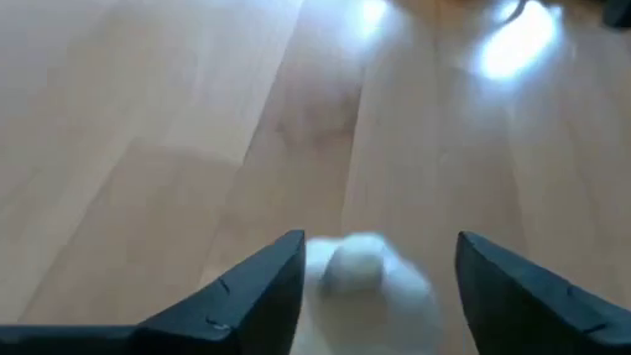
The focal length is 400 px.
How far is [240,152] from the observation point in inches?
7.32

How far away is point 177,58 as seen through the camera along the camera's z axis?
21.1 centimetres

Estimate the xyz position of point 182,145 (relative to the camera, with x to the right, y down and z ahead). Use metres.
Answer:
(-0.058, -0.014, 0.182)

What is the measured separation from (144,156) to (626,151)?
0.29 metres

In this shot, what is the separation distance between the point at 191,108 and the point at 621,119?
287mm

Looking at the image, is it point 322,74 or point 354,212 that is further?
point 322,74

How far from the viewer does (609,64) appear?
1.014 feet

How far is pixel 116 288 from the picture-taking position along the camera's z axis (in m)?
0.14

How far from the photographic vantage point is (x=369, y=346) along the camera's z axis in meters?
0.15

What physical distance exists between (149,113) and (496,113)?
19.6 centimetres

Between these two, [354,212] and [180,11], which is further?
[180,11]

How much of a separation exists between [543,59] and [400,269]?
226mm

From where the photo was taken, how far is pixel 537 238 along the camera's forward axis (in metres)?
0.19

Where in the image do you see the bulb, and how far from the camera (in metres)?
(369,282), 0.154 metres

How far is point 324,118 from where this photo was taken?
8.23 inches

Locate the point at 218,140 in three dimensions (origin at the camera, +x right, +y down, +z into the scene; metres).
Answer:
(-0.044, -0.017, 0.187)

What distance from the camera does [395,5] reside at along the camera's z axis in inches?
11.32

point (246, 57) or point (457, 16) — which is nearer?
point (246, 57)
